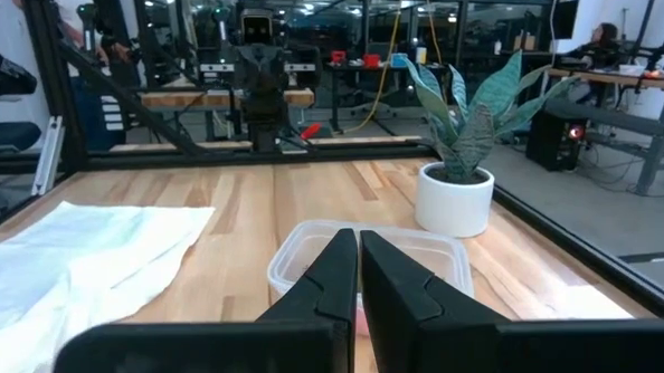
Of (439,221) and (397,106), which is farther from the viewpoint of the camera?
(397,106)

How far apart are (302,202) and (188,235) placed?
180 millimetres

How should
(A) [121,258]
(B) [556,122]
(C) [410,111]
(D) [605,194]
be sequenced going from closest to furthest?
1. (A) [121,258]
2. (D) [605,194]
3. (B) [556,122]
4. (C) [410,111]

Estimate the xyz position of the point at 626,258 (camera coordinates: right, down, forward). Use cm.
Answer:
(178.0, 43.6, 218.6)

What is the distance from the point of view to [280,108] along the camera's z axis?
0.717 metres

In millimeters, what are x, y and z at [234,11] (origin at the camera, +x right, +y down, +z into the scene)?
(-139, -248, 511)

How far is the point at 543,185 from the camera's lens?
3.211 meters

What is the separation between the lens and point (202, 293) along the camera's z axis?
0.369m

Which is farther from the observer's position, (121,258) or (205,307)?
(121,258)

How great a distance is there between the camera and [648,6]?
12.621 feet

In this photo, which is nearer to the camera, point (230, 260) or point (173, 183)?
point (230, 260)

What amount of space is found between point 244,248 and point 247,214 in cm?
9.3

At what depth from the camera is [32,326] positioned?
296mm

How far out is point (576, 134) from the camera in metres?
3.410

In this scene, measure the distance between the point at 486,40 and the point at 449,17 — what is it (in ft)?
1.837

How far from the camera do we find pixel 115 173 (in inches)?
26.95

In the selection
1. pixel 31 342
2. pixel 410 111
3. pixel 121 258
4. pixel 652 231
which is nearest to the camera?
pixel 31 342

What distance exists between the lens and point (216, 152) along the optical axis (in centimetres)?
74.8

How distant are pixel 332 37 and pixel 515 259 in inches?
179.49

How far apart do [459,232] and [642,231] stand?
2814 millimetres

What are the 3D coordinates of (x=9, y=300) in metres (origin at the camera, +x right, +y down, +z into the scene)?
(-0.308, 0.109, 0.344)

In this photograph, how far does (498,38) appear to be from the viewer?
458.0 centimetres

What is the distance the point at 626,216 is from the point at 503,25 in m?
2.899
